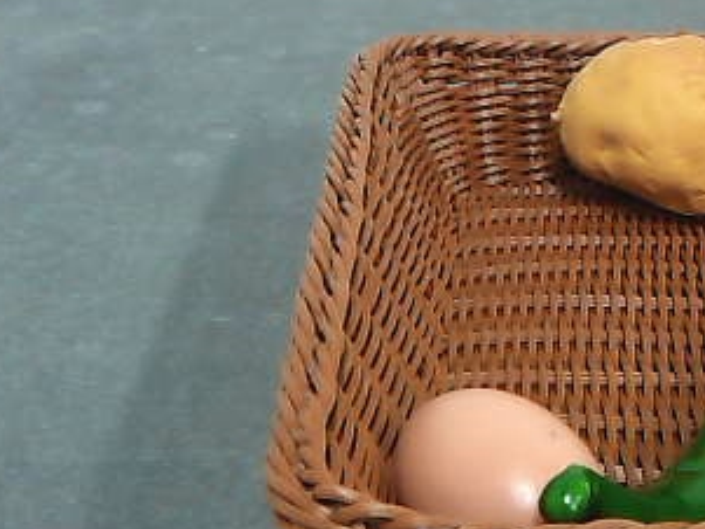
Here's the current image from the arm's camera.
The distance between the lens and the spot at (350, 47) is 62 centimeters.
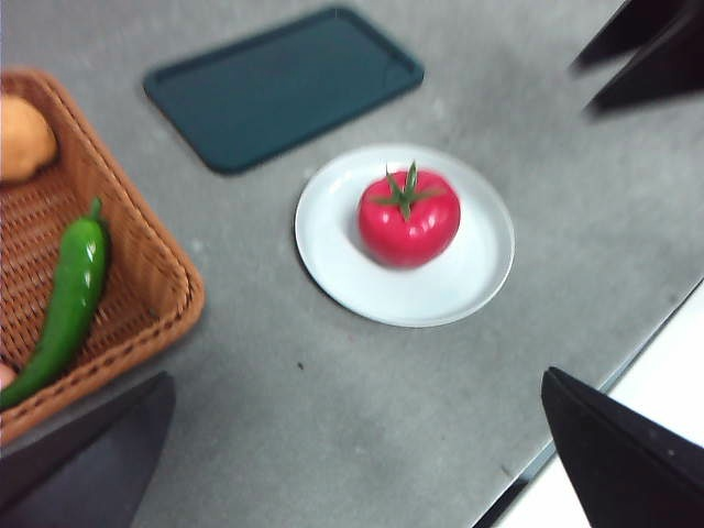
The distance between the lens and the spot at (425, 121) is 53 centimeters.
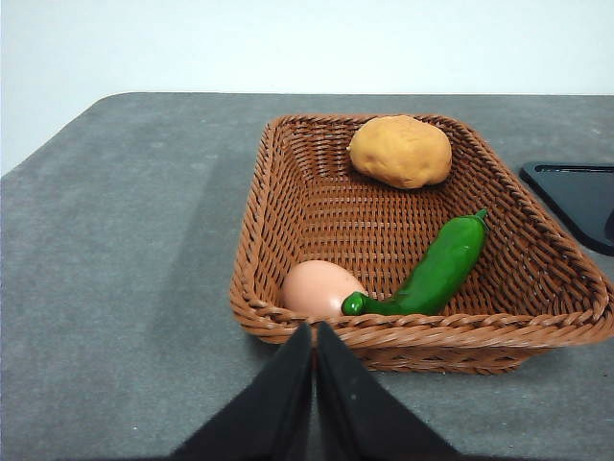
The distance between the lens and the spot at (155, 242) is 36 centimeters.
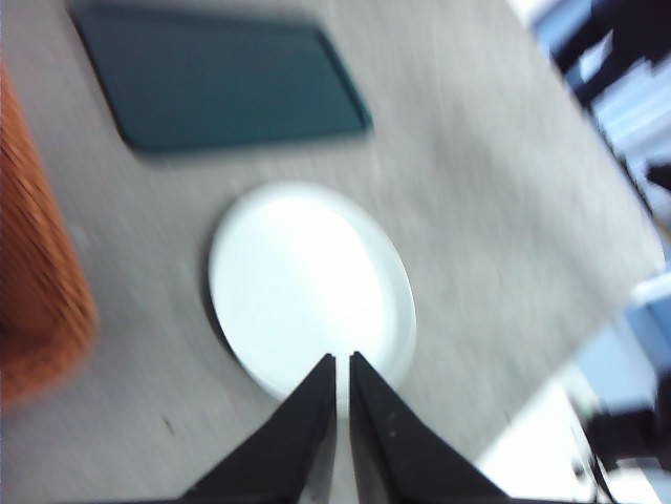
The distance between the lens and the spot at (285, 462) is 7 centimeters.
